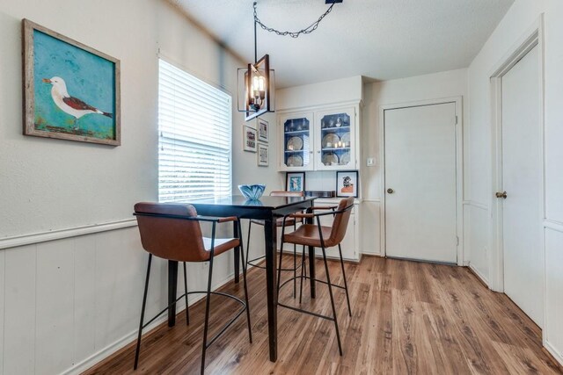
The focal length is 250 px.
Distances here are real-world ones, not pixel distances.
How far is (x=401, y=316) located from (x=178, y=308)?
1762 millimetres

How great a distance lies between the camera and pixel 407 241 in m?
3.35

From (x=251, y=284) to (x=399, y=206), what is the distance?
2.22 metres

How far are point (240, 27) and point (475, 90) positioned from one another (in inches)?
105

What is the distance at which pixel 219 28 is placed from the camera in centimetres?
227

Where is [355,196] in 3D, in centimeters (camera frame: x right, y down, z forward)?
(103, 12, 345)

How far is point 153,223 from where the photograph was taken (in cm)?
134

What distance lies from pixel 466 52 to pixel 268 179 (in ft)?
8.86

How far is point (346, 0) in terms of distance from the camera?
1897 mm

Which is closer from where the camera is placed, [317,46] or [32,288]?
[32,288]

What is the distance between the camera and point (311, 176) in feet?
12.4

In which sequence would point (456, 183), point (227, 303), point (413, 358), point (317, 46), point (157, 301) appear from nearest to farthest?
1. point (413, 358)
2. point (157, 301)
3. point (227, 303)
4. point (317, 46)
5. point (456, 183)

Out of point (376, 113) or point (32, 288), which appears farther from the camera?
point (376, 113)

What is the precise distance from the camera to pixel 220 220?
1299 millimetres

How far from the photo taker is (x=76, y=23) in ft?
4.44

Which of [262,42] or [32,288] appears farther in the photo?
[262,42]

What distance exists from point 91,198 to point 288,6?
197 centimetres

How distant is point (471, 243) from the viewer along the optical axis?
9.82ft

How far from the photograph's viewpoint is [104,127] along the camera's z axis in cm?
147

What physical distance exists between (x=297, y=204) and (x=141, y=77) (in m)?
1.41

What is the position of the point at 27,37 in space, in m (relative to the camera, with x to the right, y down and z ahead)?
(-1.18, -0.70, 1.15)

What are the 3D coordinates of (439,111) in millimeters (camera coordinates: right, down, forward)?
(2034, -986, 3191)

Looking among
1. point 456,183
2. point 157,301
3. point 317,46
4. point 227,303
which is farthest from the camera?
point 456,183
